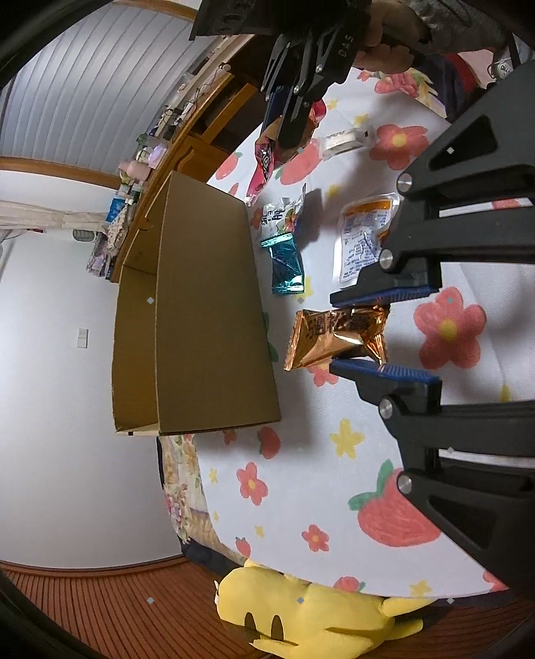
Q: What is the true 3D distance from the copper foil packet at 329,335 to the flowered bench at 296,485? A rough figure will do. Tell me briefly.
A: Around 7 in.
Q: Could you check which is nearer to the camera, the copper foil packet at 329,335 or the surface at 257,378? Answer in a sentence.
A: I'd say the copper foil packet at 329,335.
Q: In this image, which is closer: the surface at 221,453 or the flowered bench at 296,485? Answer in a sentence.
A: The flowered bench at 296,485 is closer to the camera.
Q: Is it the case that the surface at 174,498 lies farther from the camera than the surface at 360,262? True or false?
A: true
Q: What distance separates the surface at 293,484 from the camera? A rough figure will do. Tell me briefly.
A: Somewhere near 8 in.
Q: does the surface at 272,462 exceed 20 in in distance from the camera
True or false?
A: false
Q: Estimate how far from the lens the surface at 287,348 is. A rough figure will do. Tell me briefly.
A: Roughly 10 in.
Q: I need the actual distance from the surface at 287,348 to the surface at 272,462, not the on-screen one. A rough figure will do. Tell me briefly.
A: About 5 in.
